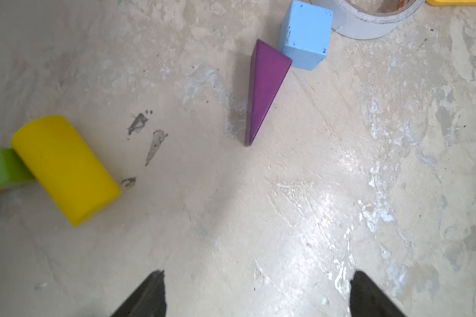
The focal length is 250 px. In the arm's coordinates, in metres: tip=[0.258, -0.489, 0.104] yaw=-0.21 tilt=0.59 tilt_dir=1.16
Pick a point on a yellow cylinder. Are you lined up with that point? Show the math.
Yellow cylinder: pixel (49, 144)
Spot straight below the gripper: (243, 229)
Error right in the image ≈ -0.105 m
Error up in the image ≈ 0.052 m
Image right, in the arm's axes = (cos(yaw), sin(yaw)) = (cos(-0.21), sin(-0.21)) = (0.978, -0.208)
Image up, in the arm's axes = (-sin(yaw), cos(yaw)) = (0.208, 0.978)
Move = error right × image right + error up × image up = -0.105 × (0.978, -0.208) + 0.052 × (0.208, 0.978) = (-0.092, 0.073) m
New position = tip + move = (0.258, -0.489) + (-0.092, 0.073) = (0.166, -0.416) m
Distance to move = √((-0.092)² + 0.073²) = 0.117 m
Lined up (within 0.02 m)? 0.117 ≥ 0.02, so no
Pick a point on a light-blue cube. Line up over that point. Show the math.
Light-blue cube: pixel (305, 36)
Spot straight below the gripper: (243, 229)
Error right in the image ≈ 0.036 m
Error up in the image ≈ 0.117 m
Image right, in the arm's axes = (cos(yaw), sin(yaw)) = (cos(-0.21), sin(-0.21)) = (0.978, -0.208)
Image up, in the arm's axes = (-sin(yaw), cos(yaw)) = (0.208, 0.978)
Move = error right × image right + error up × image up = 0.036 × (0.978, -0.208) + 0.117 × (0.208, 0.978) = (0.060, 0.107) m
New position = tip + move = (0.258, -0.489) + (0.060, 0.107) = (0.318, -0.382) m
Distance to move = √(0.060² + 0.107²) = 0.123 m
Lined up to begin with (within 0.02 m)? 0.123 ≥ 0.02, so no
